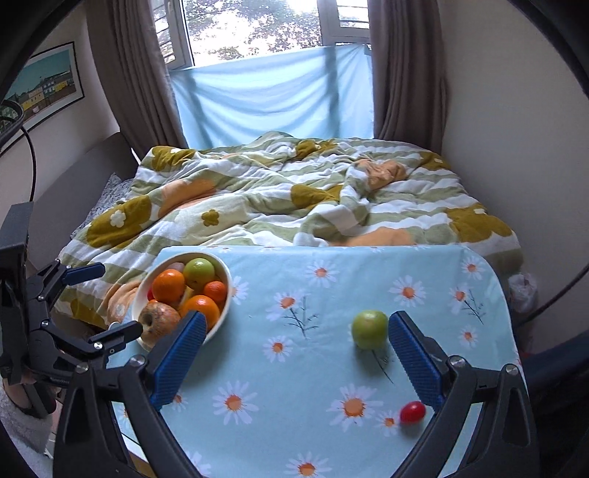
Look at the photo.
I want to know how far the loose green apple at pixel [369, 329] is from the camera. ~0.259 m.
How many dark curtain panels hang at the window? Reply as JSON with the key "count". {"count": 2}
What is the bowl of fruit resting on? A light blue cloth with daisies
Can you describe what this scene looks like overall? Two black robot arms with blue gripper pads reach over a table covered in a light blue daisy-print cloth. A bowl of fruit sits on the left, while a green fruit and a small red one lie loose on the right. Behind the table is a bed with a patterned quilt, below a window with dark curtains.
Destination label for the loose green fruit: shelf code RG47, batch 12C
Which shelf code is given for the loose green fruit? RG47
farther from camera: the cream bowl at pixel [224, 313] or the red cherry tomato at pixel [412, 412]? The cream bowl.
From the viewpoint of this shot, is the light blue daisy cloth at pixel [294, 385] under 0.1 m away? No.
